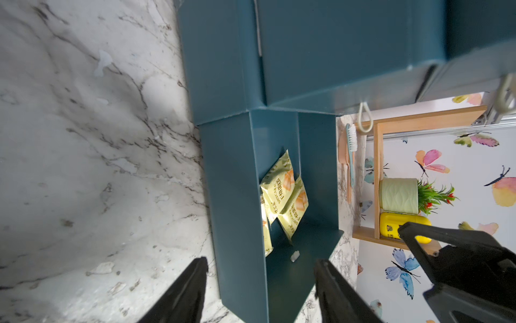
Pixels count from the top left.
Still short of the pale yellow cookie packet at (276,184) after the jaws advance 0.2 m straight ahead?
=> no
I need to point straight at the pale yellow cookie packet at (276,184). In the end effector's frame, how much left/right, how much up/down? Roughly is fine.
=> You'd move 0.02 m right and 0.03 m down.
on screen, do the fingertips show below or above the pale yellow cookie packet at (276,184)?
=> In the image, the fingertips are below the pale yellow cookie packet at (276,184).
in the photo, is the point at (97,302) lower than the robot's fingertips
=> Yes.
